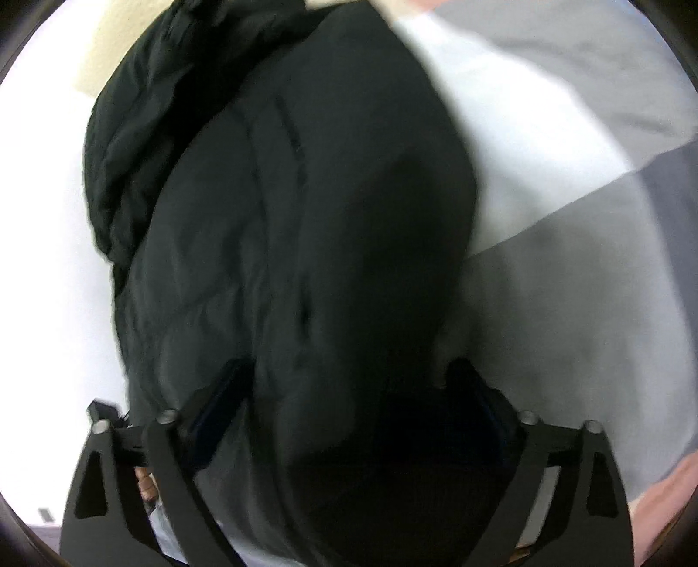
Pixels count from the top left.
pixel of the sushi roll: Not found.
